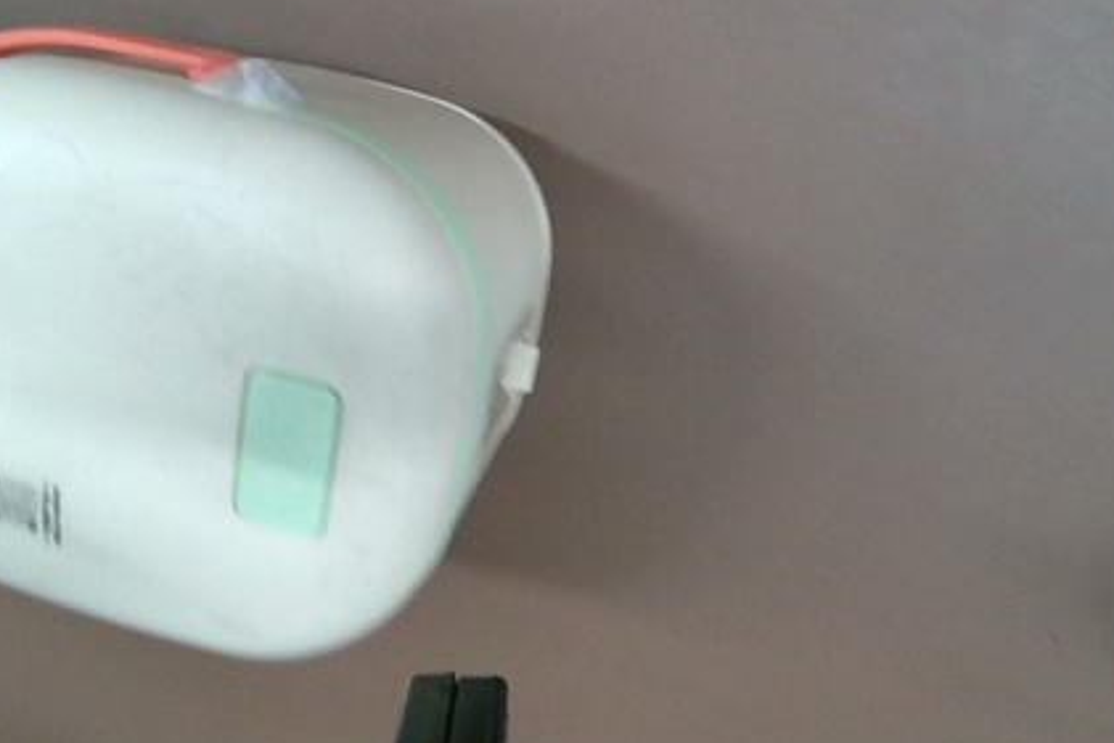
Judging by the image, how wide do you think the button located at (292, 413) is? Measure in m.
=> It measures about 0.025 m.
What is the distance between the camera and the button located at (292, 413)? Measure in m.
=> 0.263 m.
